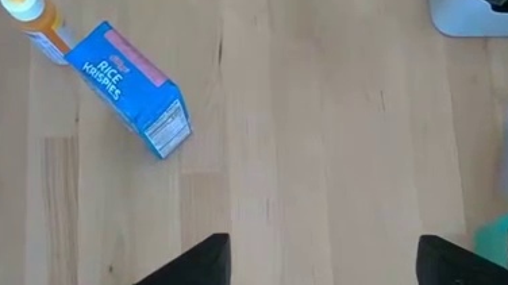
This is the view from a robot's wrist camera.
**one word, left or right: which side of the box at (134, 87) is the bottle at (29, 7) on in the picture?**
left

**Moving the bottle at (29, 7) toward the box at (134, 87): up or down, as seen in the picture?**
down

